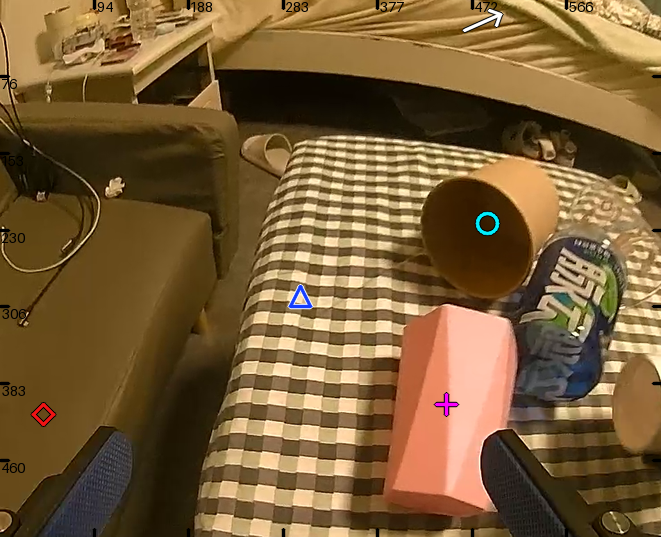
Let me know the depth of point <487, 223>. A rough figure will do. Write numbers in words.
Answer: thirty centimetres
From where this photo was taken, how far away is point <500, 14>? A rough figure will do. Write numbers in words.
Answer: one hundred two centimetres
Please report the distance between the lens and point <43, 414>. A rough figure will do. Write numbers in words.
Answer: forty-two centimetres
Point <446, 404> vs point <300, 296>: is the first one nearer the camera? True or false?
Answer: true
